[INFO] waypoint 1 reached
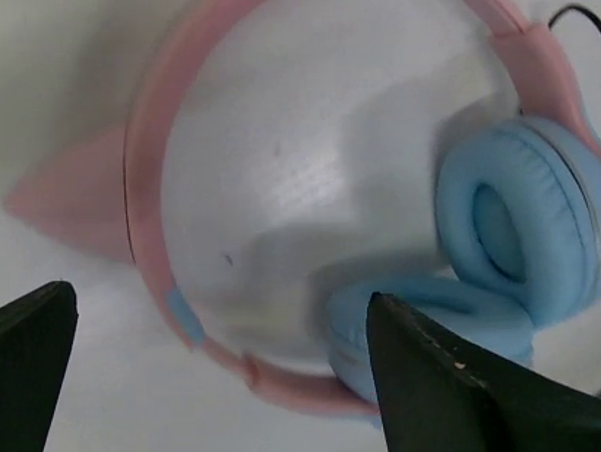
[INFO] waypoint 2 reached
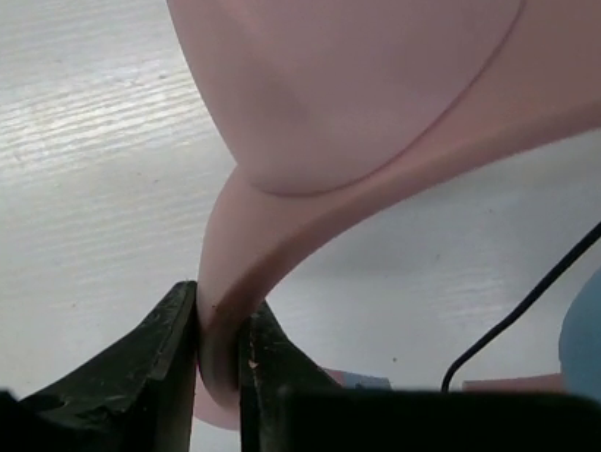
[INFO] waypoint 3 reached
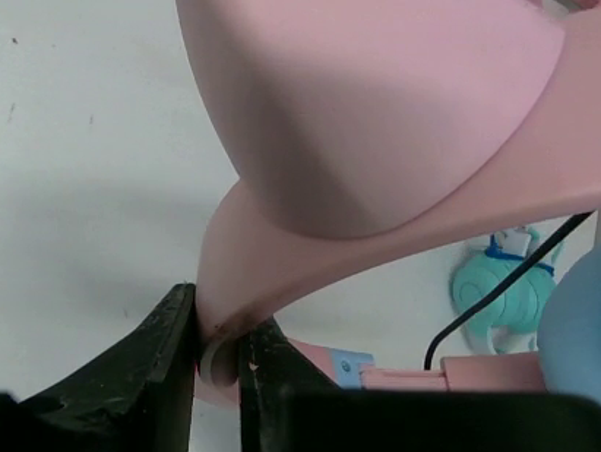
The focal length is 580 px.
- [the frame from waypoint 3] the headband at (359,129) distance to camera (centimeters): 9
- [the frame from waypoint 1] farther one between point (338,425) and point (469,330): point (338,425)
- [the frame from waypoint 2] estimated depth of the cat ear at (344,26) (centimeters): 8
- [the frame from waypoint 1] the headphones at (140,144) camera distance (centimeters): 20
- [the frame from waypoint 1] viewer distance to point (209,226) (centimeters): 23
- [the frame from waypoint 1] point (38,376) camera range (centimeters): 12
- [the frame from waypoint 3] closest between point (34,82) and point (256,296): point (256,296)
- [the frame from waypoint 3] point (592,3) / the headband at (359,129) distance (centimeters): 80
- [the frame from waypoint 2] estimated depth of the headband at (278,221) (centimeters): 10
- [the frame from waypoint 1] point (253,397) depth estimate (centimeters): 26
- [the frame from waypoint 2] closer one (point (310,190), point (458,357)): point (310,190)
